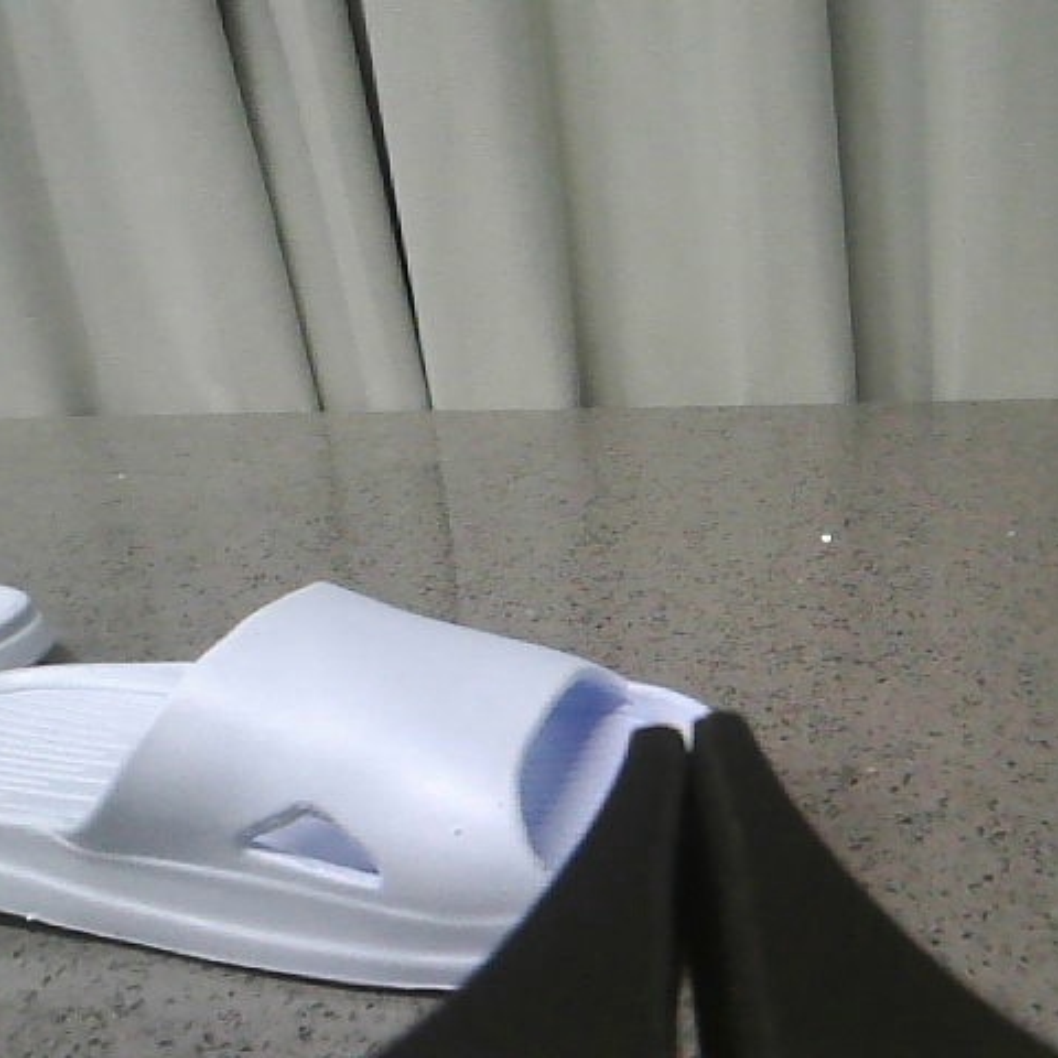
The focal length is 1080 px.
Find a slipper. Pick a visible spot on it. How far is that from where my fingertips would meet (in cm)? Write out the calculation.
Where the fingertips would meet: at (698, 799), depth ≈ 11.7 cm
Slipper: at (338, 799), depth ≈ 22.8 cm
Forward = object depth - fingertip depth = 22.8 - 11.7 = 11.1 cm
Right of the fingertips ≈ -7.5 cm
Down from the fingertips ≈ 3.0 cm
Distance = sqrt(forward^2 + right^2 + down^2) = sqrt(11.1^2 + (-7.5)^2 + 3.0^2) = 13.7 cm
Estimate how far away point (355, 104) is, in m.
0.627
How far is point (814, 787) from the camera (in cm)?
28.6
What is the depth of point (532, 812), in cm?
23.3
